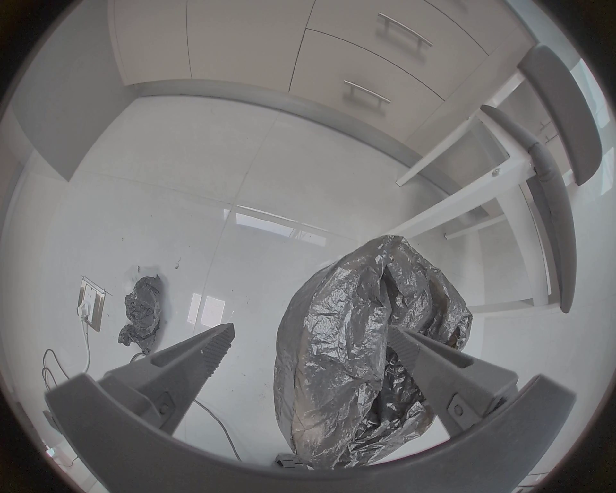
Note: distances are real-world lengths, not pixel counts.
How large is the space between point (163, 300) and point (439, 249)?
921 millimetres

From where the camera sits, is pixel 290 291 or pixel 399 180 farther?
pixel 399 180

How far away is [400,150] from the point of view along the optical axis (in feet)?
1.88

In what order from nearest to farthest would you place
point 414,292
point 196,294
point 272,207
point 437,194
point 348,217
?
1. point 414,292
2. point 196,294
3. point 272,207
4. point 348,217
5. point 437,194

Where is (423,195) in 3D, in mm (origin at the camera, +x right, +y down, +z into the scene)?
(521, -226, 633)

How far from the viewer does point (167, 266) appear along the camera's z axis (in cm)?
31.4

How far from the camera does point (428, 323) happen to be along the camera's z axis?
0.501 ft

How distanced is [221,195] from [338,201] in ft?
1.09

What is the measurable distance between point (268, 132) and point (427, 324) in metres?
0.65

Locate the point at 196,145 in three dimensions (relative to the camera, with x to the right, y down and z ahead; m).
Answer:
(-0.352, -0.317, 0.409)

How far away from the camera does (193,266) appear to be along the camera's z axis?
0.33m

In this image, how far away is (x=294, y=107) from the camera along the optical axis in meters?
0.52

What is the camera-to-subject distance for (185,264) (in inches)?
12.95

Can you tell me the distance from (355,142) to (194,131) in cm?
60.7

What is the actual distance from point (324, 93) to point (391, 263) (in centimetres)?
57.1

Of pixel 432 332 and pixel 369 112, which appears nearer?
pixel 432 332

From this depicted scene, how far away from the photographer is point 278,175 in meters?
0.46

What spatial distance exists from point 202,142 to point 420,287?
2.101 feet

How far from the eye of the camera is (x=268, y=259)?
38.8cm

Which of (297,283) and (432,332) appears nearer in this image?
(432,332)

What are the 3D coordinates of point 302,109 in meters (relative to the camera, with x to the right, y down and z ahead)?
(-0.021, -0.523, 0.526)

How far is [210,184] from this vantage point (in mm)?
394

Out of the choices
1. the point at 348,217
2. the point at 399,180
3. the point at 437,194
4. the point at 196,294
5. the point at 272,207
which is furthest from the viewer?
the point at 437,194
